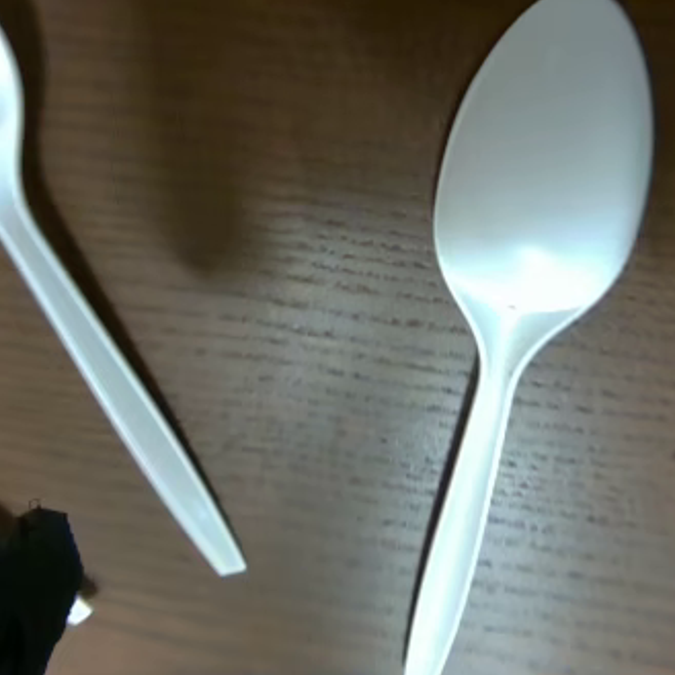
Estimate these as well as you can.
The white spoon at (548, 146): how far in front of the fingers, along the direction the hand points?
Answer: ~4.9 cm
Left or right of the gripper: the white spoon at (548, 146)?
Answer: right
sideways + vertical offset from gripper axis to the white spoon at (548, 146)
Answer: right by 3.1 cm, up by 4.7 cm
